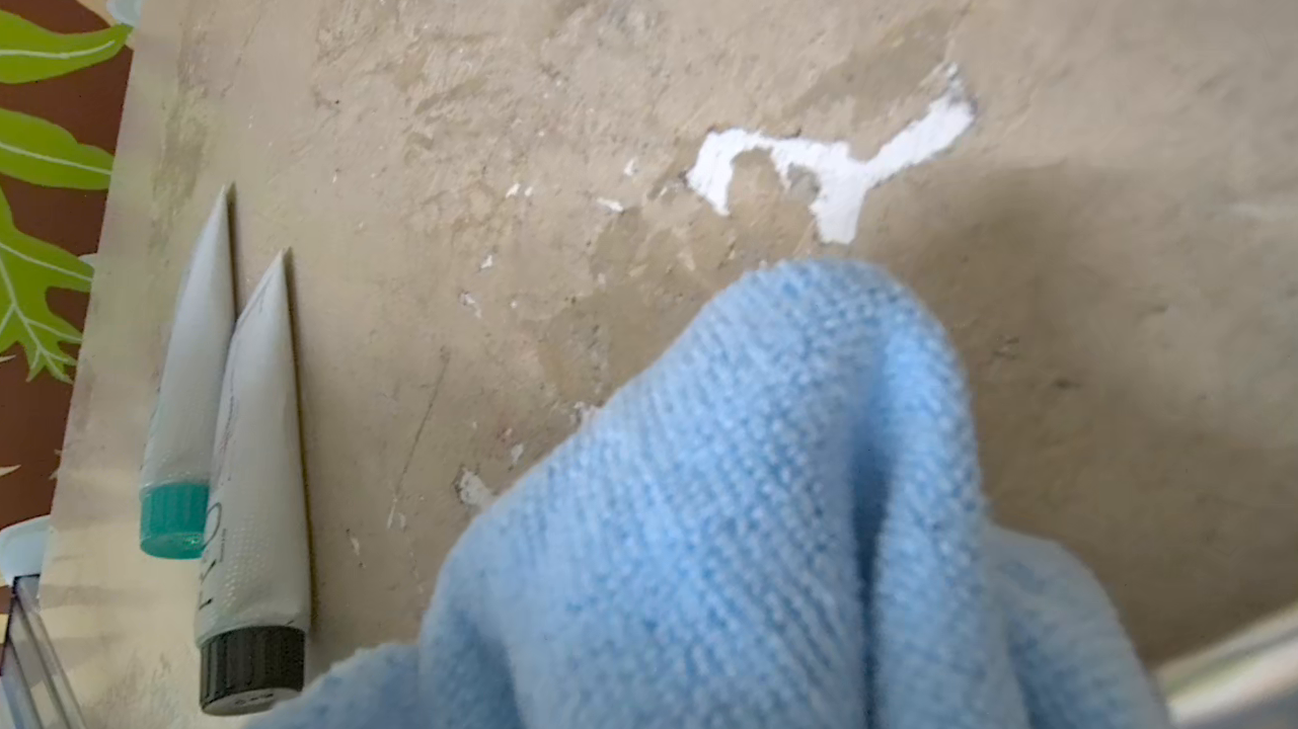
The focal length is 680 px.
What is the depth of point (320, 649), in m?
0.234
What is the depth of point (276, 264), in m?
0.275
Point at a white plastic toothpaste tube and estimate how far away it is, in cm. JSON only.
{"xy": [252, 611], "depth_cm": 21.6}
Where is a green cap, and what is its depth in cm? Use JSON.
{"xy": [178, 501], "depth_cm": 25.7}
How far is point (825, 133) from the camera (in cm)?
13.3
